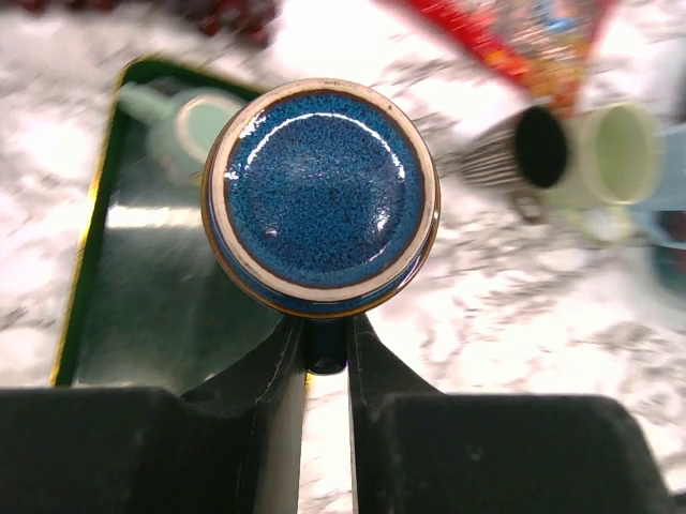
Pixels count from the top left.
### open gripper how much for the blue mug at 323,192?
About 2.3 in.

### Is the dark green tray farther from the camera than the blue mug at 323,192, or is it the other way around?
The dark green tray.

